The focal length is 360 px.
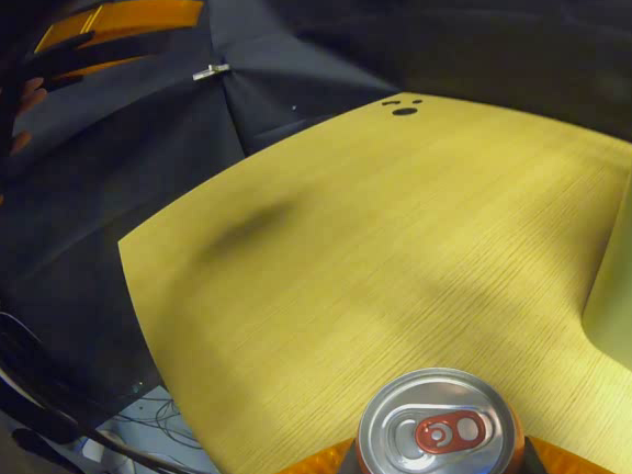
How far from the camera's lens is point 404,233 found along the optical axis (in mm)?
361

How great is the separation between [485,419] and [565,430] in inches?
4.81

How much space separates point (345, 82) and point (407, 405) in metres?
0.93

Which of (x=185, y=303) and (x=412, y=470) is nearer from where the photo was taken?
(x=412, y=470)

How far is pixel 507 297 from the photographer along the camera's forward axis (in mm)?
253

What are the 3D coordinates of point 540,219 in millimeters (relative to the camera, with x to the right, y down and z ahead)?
(230, -29, 316)

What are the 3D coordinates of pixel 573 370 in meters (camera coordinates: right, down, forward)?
(0.176, 0.103, 0.180)

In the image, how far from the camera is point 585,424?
0.476 feet

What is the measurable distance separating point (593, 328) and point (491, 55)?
22.85 inches

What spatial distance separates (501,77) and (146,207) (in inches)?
35.65

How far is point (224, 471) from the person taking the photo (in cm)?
21.0

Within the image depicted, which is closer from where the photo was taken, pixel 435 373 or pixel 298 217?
pixel 435 373

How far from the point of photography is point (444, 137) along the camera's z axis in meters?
0.54

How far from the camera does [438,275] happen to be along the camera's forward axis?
0.30 m

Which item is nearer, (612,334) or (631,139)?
(612,334)

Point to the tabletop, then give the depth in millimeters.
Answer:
[395,256], 336 millimeters

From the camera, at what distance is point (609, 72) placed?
347 millimetres

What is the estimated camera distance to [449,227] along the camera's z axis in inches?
13.66
